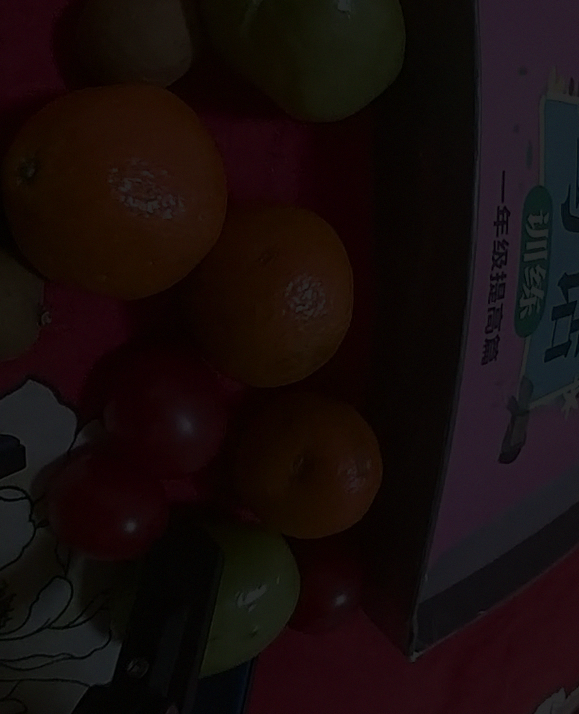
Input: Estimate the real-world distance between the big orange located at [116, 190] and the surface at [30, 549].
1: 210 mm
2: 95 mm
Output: 2
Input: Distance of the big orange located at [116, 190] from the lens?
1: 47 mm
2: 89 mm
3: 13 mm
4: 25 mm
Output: 2
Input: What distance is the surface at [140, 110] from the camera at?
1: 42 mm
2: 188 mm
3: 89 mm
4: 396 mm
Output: 3
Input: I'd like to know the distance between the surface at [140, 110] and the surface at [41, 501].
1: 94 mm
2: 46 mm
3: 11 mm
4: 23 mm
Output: 1
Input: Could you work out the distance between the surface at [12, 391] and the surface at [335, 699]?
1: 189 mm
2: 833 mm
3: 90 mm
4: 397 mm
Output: 1
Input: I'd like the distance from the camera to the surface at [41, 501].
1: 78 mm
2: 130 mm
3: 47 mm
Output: 2
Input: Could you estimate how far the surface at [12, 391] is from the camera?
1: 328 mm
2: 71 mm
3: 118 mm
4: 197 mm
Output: 3
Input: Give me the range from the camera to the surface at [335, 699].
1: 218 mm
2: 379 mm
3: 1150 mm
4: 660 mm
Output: 1
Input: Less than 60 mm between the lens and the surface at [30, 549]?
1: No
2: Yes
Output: 1
